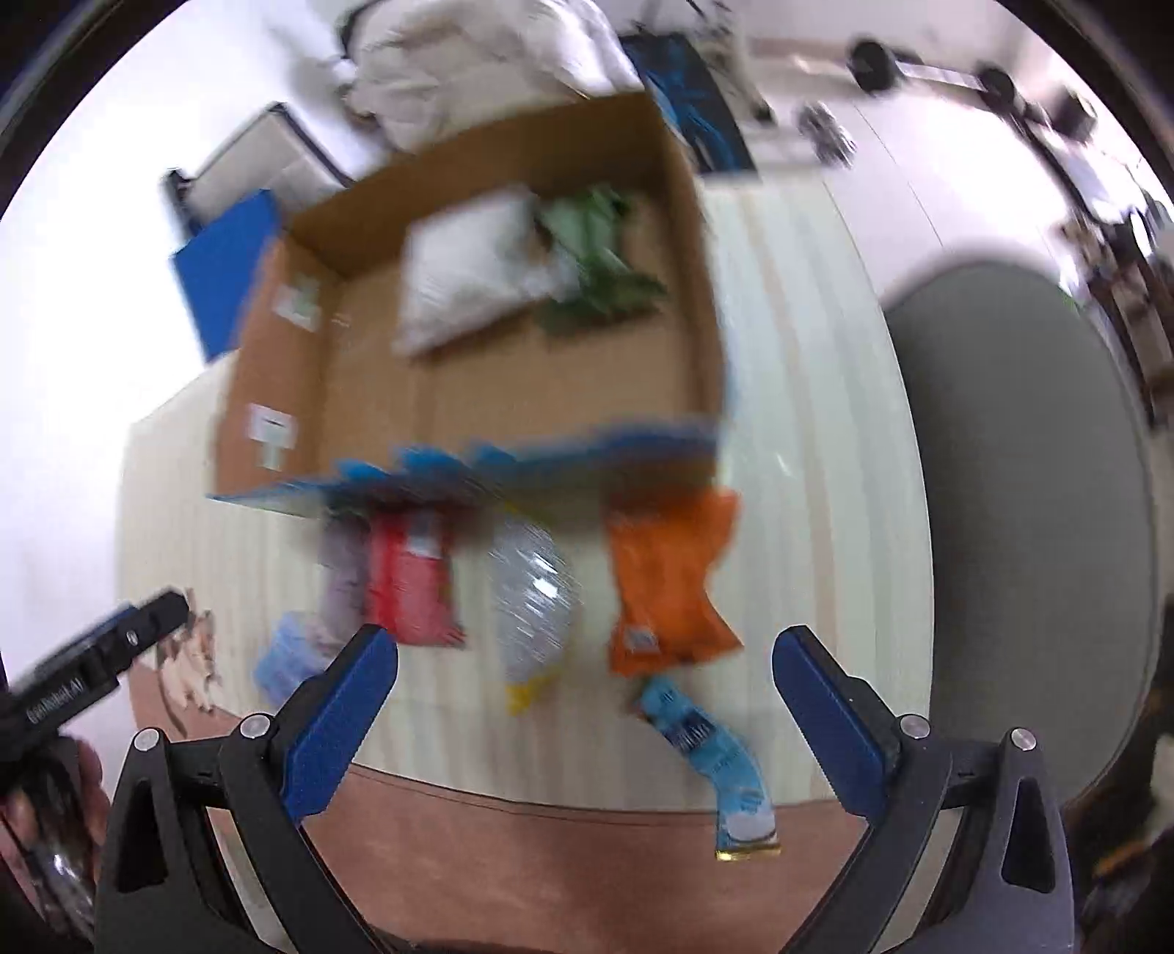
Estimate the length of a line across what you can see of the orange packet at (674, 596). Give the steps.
Physical span ≈ 9.4 cm
Endpoints: (672, 500), (676, 665)
Apparent span = √((676 − 672)² + (665 − 500)²) = 165 px
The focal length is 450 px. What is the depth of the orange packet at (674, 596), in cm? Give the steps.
Depth = focal length × physical span ÷ apparent span = 450 × 9.4 ÷ 165 = 25.6 cm
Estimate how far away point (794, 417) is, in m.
0.247
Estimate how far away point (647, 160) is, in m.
0.265
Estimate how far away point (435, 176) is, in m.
0.271
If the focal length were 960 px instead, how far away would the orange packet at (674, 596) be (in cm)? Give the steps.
Depth = focal length × physical span ÷ apparent span = 960 × 9.4 ÷ 165 = 54.7 cm
